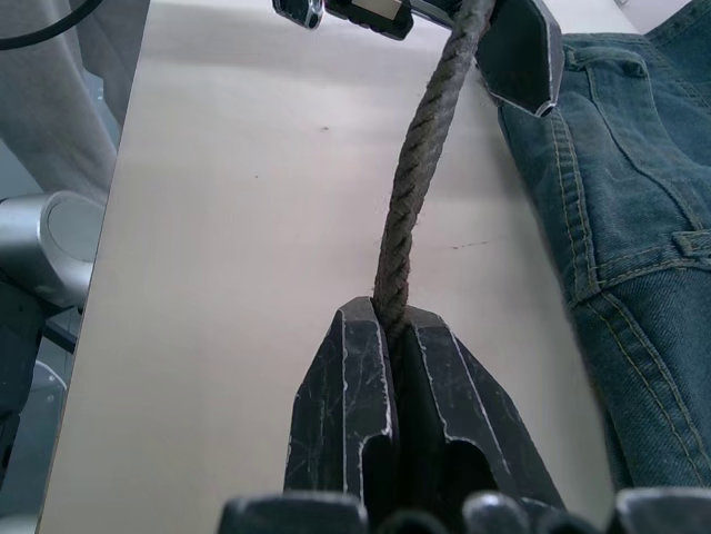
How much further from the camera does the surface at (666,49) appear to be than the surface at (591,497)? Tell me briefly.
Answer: About 6.7 inches.
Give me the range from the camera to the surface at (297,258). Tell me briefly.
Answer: The camera is 7.8 inches from the surface at (297,258).
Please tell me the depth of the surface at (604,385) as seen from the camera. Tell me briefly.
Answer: The depth is 6.8 inches.
